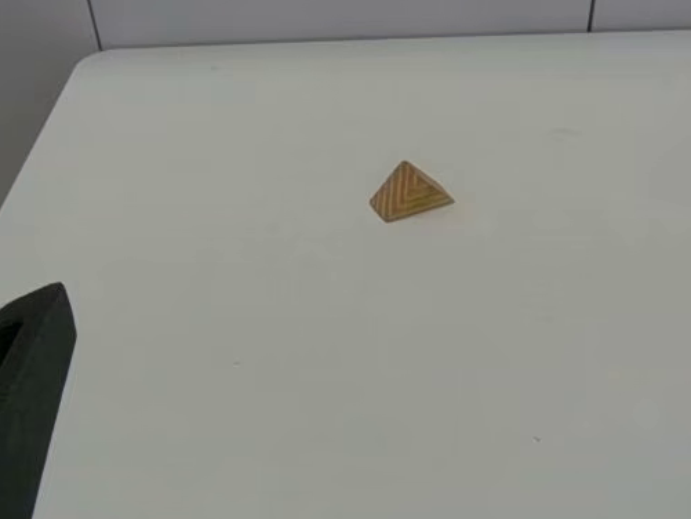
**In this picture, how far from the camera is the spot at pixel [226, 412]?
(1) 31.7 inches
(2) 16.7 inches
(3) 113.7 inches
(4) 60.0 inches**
(2)

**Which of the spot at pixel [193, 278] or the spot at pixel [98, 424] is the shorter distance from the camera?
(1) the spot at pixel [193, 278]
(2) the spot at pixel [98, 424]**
(2)

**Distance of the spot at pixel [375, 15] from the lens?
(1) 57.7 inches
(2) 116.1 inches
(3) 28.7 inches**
(3)

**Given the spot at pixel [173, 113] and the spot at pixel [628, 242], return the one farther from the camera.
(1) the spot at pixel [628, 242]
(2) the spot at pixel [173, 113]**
(2)

